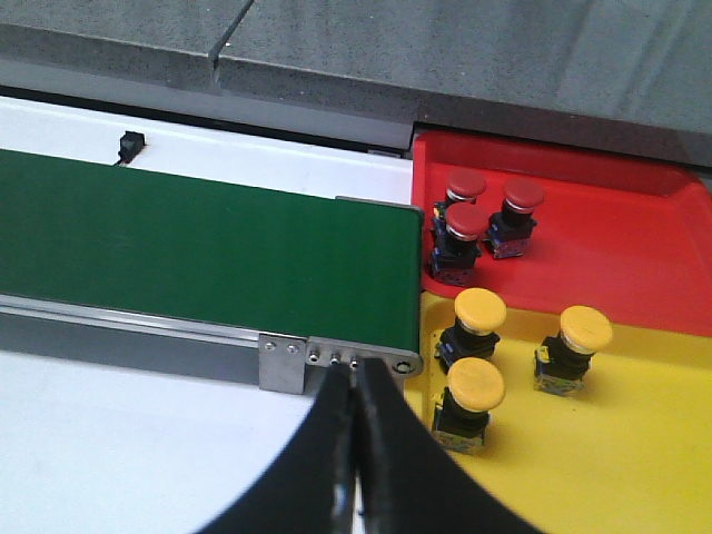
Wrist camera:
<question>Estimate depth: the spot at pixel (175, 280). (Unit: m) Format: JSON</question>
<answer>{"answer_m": 0.394}</answer>
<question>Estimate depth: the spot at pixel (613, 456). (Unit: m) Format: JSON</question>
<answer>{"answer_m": 0.404}</answer>
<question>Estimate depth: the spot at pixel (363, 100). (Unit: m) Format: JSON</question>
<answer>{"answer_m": 0.593}</answer>
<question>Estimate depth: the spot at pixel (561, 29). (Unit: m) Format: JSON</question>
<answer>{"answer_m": 0.725}</answer>
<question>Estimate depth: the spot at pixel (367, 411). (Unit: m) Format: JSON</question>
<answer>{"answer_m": 0.090}</answer>
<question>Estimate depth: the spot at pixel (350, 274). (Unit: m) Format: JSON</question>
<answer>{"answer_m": 0.417}</answer>
